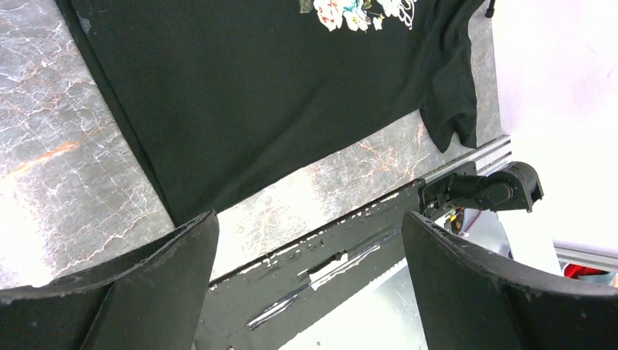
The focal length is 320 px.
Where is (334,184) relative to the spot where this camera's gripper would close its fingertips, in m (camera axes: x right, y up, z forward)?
(0.031, 0.007, 0.284)

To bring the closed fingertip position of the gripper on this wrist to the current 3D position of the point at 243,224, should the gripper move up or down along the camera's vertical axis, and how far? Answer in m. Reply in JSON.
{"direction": "down", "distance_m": 0.036}

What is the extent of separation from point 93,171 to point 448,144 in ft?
1.829

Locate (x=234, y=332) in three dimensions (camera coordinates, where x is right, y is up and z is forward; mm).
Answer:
(-89, -174, 350)

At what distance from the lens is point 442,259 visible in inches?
3.96

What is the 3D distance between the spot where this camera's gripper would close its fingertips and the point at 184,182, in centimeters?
20.0

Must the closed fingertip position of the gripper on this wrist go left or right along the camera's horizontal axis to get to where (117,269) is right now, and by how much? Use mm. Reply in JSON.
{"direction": "left", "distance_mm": 48}

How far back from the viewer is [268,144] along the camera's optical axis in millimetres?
363

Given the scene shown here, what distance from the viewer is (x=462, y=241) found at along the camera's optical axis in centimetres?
10.0

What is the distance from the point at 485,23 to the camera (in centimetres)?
68.0

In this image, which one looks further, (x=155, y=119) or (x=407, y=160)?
(x=407, y=160)

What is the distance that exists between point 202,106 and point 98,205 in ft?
0.421

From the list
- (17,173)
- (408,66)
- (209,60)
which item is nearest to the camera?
(17,173)

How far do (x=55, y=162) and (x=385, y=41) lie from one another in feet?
1.433

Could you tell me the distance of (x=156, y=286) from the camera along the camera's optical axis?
88 mm

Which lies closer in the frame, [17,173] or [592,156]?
[17,173]

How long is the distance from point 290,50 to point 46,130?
0.252 m

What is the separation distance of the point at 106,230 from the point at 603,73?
866 mm

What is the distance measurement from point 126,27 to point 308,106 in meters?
0.205

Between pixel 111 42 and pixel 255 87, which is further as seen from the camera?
pixel 255 87

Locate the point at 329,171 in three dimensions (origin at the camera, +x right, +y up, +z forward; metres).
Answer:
(0.021, 0.006, 0.425)

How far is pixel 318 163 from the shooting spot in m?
0.413

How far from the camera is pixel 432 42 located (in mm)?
554

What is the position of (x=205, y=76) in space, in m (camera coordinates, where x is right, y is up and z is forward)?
(-0.109, 0.100, 0.316)

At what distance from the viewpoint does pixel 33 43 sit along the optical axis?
0.238 m

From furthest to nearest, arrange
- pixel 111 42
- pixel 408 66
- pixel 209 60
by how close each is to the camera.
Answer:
pixel 408 66 > pixel 209 60 > pixel 111 42

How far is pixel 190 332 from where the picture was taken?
113mm
